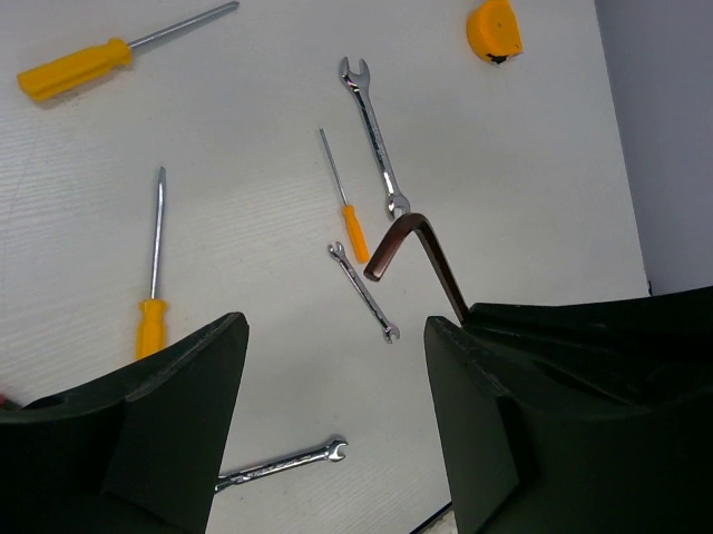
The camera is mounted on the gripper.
Query: Cropping in from just one edge, from which edge, top or bottom, would the long wrench at (x=330, y=453) survive longer than the small wrench at (x=335, y=249)?
Result: top
Query: If a printer prints this photo starting from its top edge, which of the hex key at (x=409, y=223) or the long wrench at (x=330, y=453) gets printed first?
Result: the hex key
